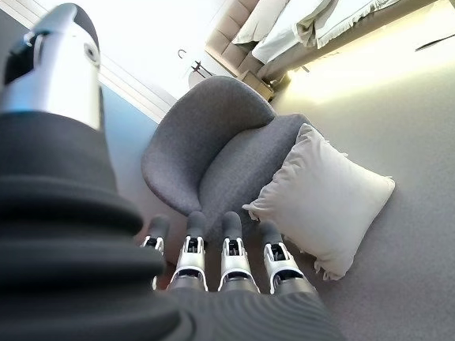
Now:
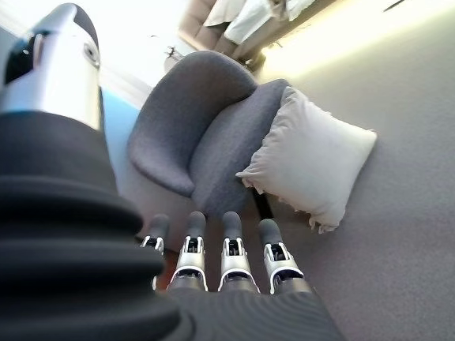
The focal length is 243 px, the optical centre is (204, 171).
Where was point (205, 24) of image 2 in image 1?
[234, 41]
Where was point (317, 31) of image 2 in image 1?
[345, 60]
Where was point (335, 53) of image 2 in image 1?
[361, 87]
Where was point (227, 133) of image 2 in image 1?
[239, 160]
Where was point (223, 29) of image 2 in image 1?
[250, 48]
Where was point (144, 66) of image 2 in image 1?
[169, 78]
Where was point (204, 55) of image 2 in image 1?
[225, 80]
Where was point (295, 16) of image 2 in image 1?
[323, 44]
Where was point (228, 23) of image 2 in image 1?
[256, 42]
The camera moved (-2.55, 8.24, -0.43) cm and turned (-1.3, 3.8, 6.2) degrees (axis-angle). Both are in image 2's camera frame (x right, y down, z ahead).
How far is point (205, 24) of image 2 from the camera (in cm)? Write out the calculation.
Match in image 1: (234, 41)
Lens distortion: small
Corrected for the turn = (234, 41) rotated by (1.3, -3.8, -6.2) degrees = (203, 33)
Shift in y = 33 - 24 = 9 px, too small to triangulate
Depth ≈ 228.3 cm
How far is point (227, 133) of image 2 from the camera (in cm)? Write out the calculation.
Match in image 1: (239, 160)
Lens distortion: small
Corrected for the turn = (239, 160) rotated by (1.3, -3.8, -6.2) degrees = (221, 152)
Shift in y = 152 - 133 = 19 px
Pixels from centre = 152 - 171 = -19 px
Depth = (focal length * move down - pixels from centre * move ahead) / shift = (243 * 8.24 - (-19) * (-0.43)) / 19 = (2002.32 - 8.17) / 19 = 1994.15 / 19 = 105.0 cm
